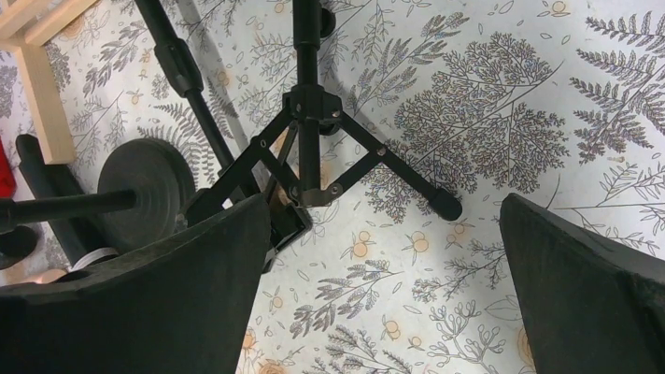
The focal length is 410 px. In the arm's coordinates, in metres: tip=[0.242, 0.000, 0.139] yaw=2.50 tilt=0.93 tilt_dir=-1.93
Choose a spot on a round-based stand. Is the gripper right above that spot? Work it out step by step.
Round-based stand: at (145, 168)
Where the gripper would land: (457, 182)
Offset right in the image ≈ -0.271 m
Offset up in the image ≈ 0.009 m
Image right, in the arm's axes = (cos(yaw), sin(yaw)) = (cos(2.50), sin(2.50)) = (-0.801, 0.598)
Image up, in the arm's axes = (-sin(yaw), cos(yaw)) = (-0.598, -0.801)
Move = offset right × image right + offset up × image up = -0.271 × (-0.801, 0.598) + 0.009 × (-0.598, -0.801) = (0.212, -0.169) m
New position = tip + move = (0.242, 0.000) + (0.212, -0.169) = (0.454, -0.169) m
Distance to move = √(0.212² + (-0.169)²) = 0.271 m
Lined up (within 0.02 m)? 0.271 ≥ 0.02, so no
